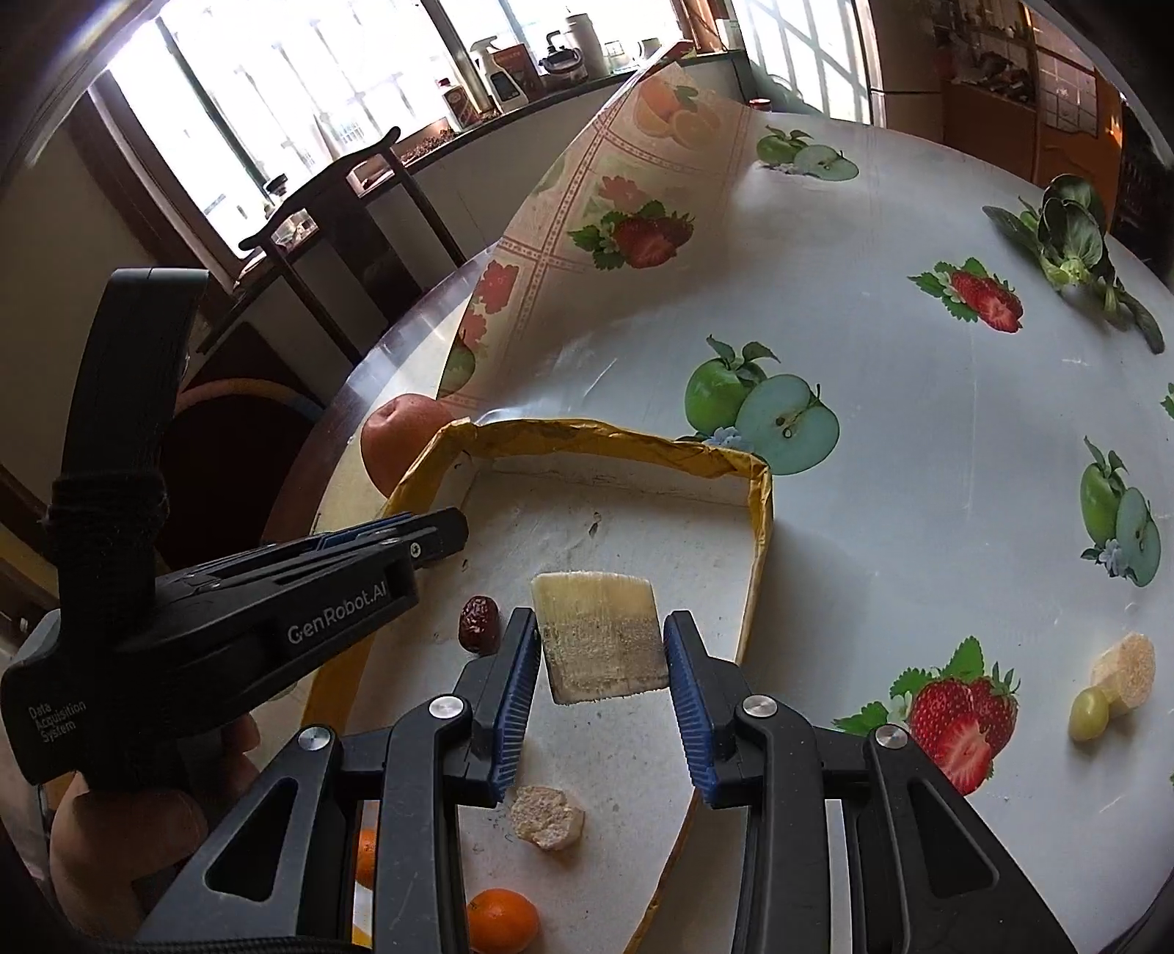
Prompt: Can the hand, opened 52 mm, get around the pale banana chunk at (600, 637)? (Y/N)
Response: Y

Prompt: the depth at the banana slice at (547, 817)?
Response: about 6.2 in

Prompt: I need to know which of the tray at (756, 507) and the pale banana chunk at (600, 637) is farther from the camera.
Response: the tray

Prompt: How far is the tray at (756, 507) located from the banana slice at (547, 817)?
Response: about 6.3 in

